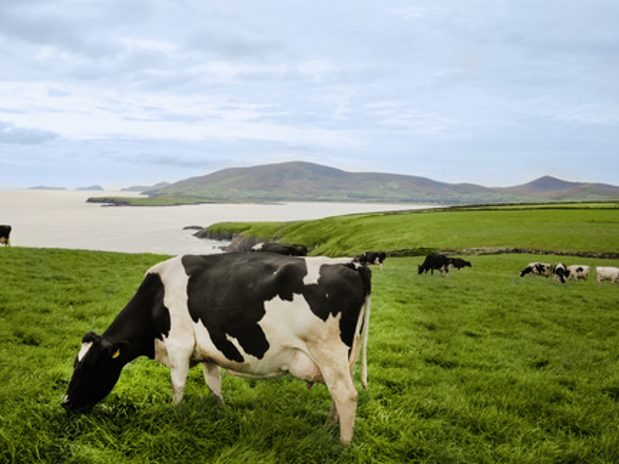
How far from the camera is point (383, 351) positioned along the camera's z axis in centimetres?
842

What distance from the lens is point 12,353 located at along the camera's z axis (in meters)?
6.59

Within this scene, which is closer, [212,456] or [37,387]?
[212,456]

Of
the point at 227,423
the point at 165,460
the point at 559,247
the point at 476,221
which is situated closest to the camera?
the point at 165,460

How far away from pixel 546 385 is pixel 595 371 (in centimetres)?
175

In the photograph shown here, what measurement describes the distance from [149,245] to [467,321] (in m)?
57.4

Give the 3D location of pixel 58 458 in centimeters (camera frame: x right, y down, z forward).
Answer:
(-249, 226, 372)

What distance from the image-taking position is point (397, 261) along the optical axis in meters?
34.7

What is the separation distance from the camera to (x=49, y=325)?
8.55m

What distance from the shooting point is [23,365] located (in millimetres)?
5924

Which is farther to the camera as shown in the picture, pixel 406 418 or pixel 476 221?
pixel 476 221

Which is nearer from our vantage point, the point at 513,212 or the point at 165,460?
the point at 165,460

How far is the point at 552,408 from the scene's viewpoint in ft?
19.9

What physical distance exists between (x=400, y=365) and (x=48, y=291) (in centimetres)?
1073

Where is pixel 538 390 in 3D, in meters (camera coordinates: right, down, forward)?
(3.52, 2.49, 6.74)

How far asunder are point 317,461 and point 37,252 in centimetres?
2091

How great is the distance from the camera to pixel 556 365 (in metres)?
8.34

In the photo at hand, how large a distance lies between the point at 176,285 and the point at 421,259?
31.7 metres

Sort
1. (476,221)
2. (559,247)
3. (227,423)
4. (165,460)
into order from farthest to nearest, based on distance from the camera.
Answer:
1. (476,221)
2. (559,247)
3. (227,423)
4. (165,460)

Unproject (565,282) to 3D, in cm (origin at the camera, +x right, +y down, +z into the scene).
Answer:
(1347, 280, 2344)

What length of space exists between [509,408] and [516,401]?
0.67 ft

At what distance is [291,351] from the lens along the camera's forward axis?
4665 millimetres

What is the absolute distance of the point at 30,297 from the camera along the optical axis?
1092 cm
